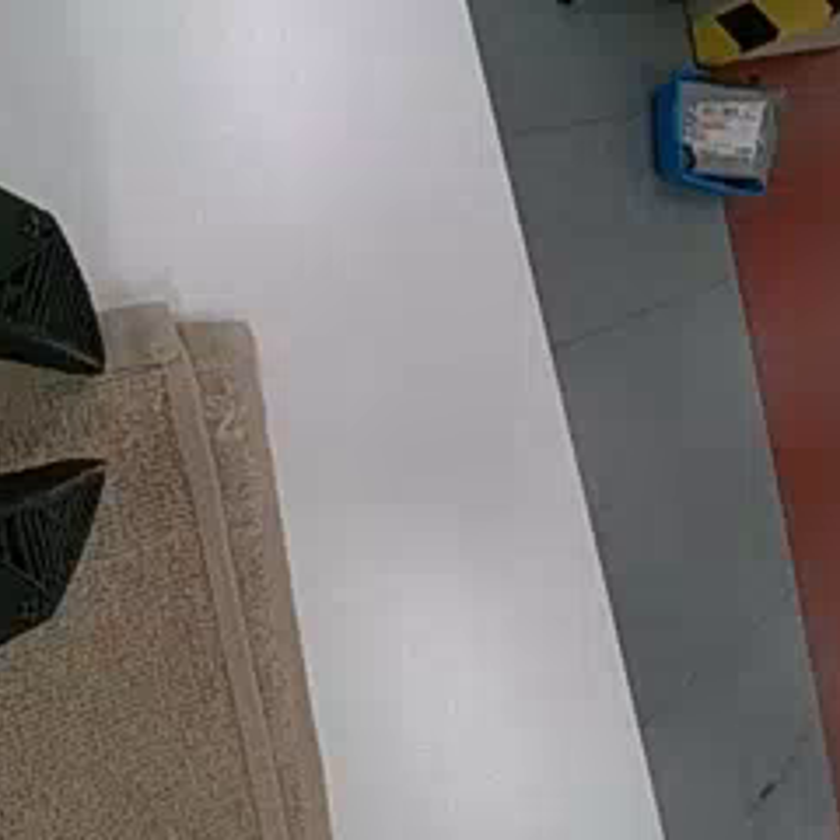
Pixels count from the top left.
Q: Depth reading at the label seen at (x=729, y=127), in cm? Tell me briefly.
A: Roughly 159.3 cm from the viewpoint.
Q: I'd like to know the width of the label seen at (x=729, y=127). (Unit: cm) Tell me briefly.
A: 15.8 cm wide.
Q: Please report the distance between the lens and the hem seen at (x=222, y=579). (Unit: cm) Tell me briefly.
A: The camera is 23.9 cm from the hem seen at (x=222, y=579).
